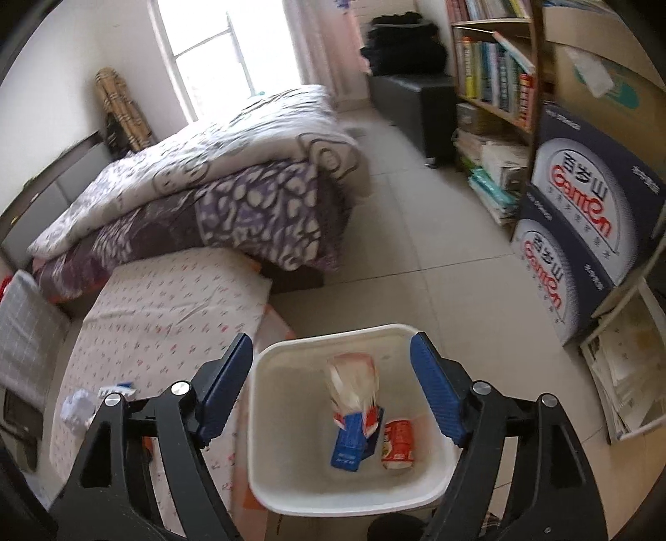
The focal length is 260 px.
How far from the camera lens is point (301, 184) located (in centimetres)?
49.4

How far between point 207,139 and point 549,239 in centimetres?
100.8

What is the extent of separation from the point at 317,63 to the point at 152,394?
7.890 feet

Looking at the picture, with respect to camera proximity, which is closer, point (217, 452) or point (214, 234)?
point (217, 452)

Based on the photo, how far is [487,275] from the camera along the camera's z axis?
2.072 feet

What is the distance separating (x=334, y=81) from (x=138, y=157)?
69.84 inches

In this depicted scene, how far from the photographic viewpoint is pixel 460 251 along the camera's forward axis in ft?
2.32

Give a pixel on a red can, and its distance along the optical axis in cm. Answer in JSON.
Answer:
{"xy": [397, 443], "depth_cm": 37.9}

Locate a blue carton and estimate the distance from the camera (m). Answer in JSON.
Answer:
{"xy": [351, 441], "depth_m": 0.368}

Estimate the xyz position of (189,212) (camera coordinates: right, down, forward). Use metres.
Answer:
(-0.332, -0.138, 0.515)

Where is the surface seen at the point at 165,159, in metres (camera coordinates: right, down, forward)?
(-0.537, -0.362, 0.634)

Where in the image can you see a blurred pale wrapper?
[351, 383]

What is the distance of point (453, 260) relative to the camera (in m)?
0.69

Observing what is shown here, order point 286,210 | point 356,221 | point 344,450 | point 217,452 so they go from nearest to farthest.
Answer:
point 217,452, point 344,450, point 286,210, point 356,221

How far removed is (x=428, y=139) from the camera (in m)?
0.94

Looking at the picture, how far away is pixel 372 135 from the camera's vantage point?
1.46 m

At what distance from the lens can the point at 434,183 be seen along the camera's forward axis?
3.188 feet

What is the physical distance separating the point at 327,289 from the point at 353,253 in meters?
0.15

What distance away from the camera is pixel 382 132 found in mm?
1463

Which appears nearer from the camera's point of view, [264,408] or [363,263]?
[264,408]
